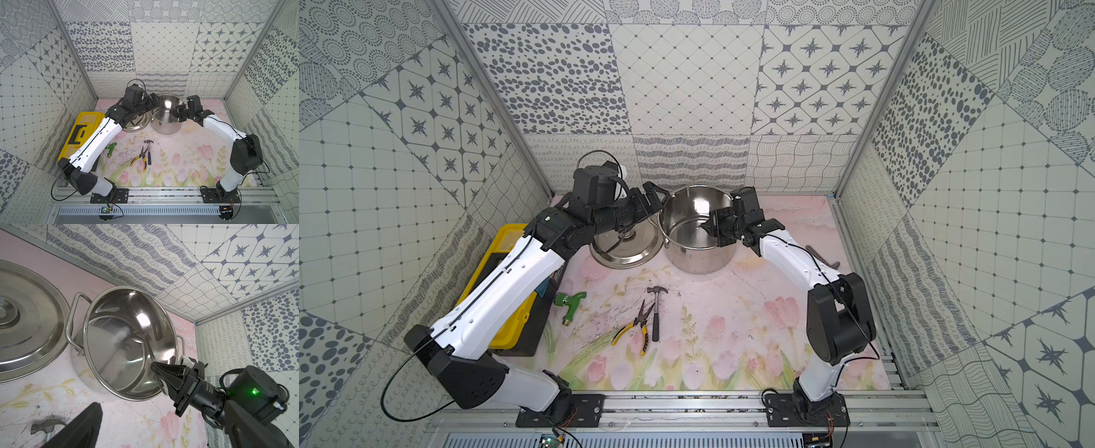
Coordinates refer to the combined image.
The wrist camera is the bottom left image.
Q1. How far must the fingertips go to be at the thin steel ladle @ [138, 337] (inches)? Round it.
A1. approximately 17 inches

